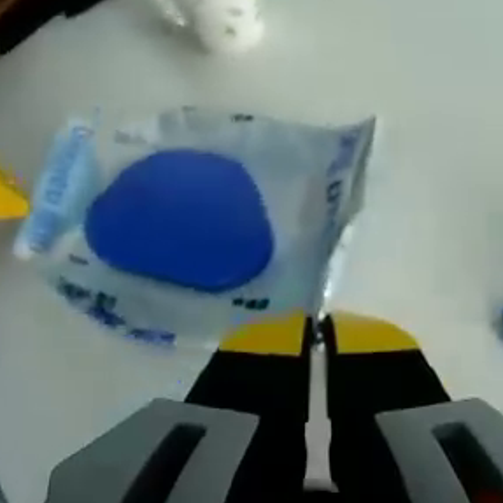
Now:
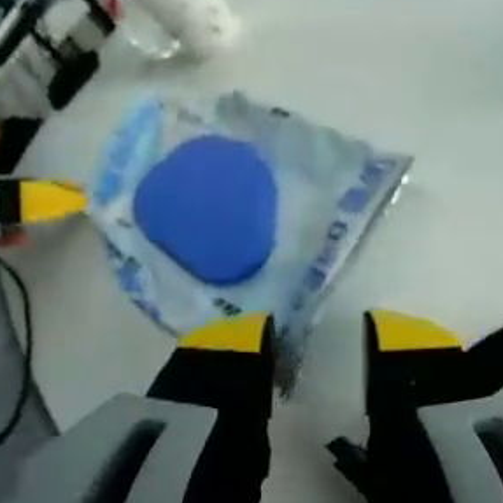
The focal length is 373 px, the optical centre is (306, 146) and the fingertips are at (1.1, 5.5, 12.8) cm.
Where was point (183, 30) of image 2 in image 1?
[195, 18]
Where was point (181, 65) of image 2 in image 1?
[188, 46]
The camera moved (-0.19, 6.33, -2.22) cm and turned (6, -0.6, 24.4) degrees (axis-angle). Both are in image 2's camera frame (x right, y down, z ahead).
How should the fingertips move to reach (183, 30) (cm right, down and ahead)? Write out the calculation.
Match in image 1: (195, 18)
Lens distortion: noticeable, but triangulation still works here
Corrected for the turn = (195, 18) rotated by (-6, 0.6, -24.4) degrees = (168, 114)
Disparity in y = 114 - 30 = 84 px
Pixels from centre = 114 - 146 = -32 px
Depth = (focal length · move down - pixels from centre · move ahead) / disparity = (373 · 6.33 - (-32) · (-2.22)) / 84 = (2361.09 - 71.04) / 84 = 2290.05 / 84 = 27.3 cm
Right of the camera ≈ -9.7 cm
Down from the camera ≈ -9.1 cm
Offset = (right, down, depth) - fingertips = (-9.7, -9.1, 27.3) - (1.1, 5.5, 12.8) = (-10.8, -14.6, 14.5) cm
Between the fingers? no
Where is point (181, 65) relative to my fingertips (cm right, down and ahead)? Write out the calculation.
Match in image 1: (188, 46)
Lens distortion: small
Corrected for the turn = (188, 46) rotated by (-6, 0.6, -24.4) degrees = (172, 141)
Disparity in y = 141 - 65 = 76 px
Pixels from centre = 141 - 146 = -5 px
Depth = (focal length · move down - pixels from centre · move ahead) / disparity = (373 · 6.33 - (-5) · (-2.22)) / 76 = (2361.09 - 11.1) / 76 = 2349.99 / 76 = 30.9 cm
Right of the camera ≈ -11.0 cm
Down from the camera ≈ -7.1 cm
Offset = (right, down, depth) - fingertips = (-11.0, -7.1, 30.9) - (1.1, 5.5, 12.8) = (-12.1, -12.6, 18.1) cm
Between the fingers? no
